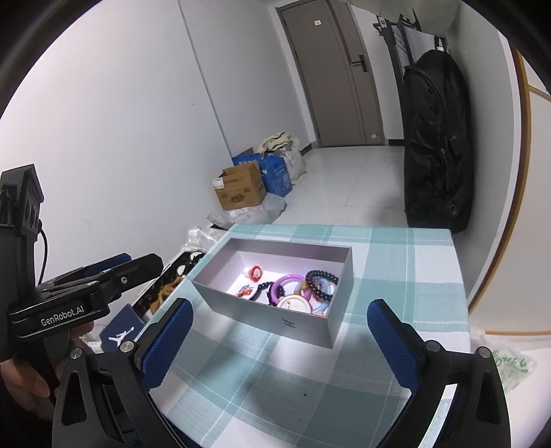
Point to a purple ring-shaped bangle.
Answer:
(287, 279)

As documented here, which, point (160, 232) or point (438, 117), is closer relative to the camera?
point (438, 117)

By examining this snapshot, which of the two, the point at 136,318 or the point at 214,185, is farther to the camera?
the point at 214,185

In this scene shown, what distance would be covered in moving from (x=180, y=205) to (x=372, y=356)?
1.199 meters

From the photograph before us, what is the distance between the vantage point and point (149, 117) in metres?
0.834

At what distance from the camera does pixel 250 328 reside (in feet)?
0.816

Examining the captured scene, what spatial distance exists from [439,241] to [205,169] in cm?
128.4

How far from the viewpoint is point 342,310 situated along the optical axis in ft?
0.710

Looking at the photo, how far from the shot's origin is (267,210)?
1240 mm

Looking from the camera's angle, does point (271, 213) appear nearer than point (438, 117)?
No

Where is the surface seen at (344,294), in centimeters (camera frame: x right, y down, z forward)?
(6.7, 5.9, 21.5)

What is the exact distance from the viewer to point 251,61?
137.4 centimetres

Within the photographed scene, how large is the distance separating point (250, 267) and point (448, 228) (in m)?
0.421

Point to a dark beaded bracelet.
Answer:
[322,284]

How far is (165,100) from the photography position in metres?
0.875

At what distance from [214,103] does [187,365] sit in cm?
149.0

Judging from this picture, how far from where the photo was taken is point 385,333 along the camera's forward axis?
80 millimetres

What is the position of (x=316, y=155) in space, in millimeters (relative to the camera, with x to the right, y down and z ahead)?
(390, -919, 2210)

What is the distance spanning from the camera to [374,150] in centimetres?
197.5
